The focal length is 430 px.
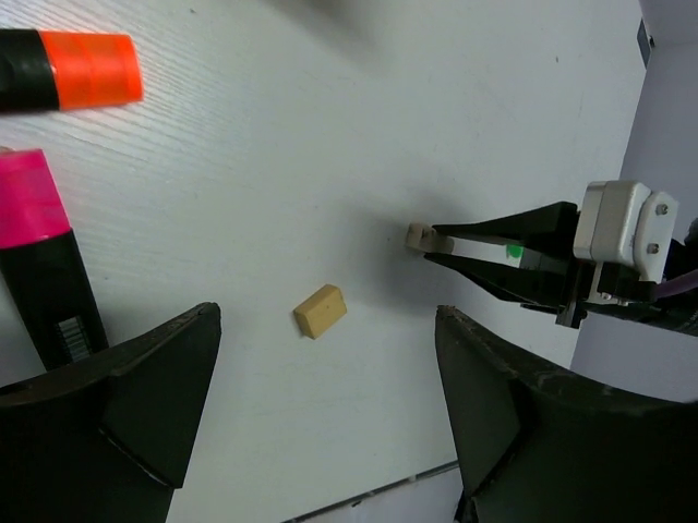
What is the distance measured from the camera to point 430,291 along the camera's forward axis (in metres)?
0.39

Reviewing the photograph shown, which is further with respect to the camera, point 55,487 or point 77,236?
point 77,236

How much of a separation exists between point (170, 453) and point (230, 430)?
166mm

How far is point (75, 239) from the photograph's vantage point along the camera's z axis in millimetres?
177

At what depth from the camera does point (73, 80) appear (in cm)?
16.0

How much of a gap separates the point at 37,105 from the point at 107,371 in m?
0.13

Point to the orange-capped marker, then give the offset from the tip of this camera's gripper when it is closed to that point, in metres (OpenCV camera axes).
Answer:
[87, 71], offset (-0.092, -0.091, 0.013)

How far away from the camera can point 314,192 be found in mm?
272

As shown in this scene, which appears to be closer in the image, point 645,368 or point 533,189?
point 533,189

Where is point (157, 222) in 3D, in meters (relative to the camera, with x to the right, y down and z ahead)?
(-0.089, -0.021, 0.207)

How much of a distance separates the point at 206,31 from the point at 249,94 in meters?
0.04

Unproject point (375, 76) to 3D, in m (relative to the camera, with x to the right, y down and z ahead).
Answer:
(0.024, -0.129, 0.291)

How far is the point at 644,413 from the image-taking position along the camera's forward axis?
0.05 meters

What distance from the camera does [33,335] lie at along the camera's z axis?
173mm

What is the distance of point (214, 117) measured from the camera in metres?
0.22

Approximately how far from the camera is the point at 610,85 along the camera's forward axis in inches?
25.14

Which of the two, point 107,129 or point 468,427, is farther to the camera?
point 107,129

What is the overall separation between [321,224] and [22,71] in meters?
0.17
